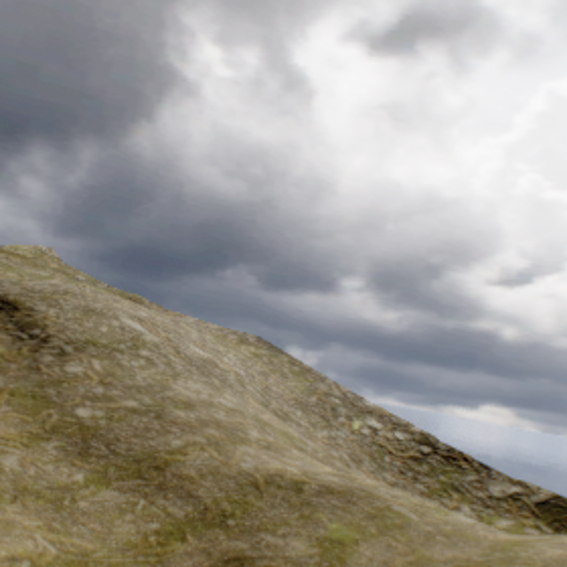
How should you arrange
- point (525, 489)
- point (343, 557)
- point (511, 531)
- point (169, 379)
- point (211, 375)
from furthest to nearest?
1. point (525, 489)
2. point (511, 531)
3. point (211, 375)
4. point (169, 379)
5. point (343, 557)

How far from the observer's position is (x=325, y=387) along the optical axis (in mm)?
44849

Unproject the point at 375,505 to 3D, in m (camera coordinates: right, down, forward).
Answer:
(2.46, 6.34, 18.66)

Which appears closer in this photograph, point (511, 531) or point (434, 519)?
point (434, 519)

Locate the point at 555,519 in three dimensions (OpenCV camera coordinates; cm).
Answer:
(1393, 1259, 3628)

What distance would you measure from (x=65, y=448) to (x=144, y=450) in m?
2.42

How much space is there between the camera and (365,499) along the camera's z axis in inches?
748

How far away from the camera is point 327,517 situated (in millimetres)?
17247

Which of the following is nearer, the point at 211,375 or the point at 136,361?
the point at 136,361

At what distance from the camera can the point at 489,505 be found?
3711 centimetres

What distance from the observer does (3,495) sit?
48.3 feet

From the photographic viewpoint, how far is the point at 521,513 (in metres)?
36.6

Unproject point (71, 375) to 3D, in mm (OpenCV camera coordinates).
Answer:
(-8200, 3616, 23774)

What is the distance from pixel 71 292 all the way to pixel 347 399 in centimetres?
2021

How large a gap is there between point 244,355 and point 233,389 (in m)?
12.3

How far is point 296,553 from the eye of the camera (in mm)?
15359

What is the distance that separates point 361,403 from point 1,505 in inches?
1282

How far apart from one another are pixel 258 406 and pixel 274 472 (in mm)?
12422

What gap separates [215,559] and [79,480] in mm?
4731

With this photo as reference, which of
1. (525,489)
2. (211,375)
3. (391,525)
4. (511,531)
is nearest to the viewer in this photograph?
(391,525)

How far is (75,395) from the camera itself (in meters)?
22.2

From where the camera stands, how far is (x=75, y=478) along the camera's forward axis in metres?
17.0

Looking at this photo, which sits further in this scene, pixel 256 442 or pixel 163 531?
pixel 256 442
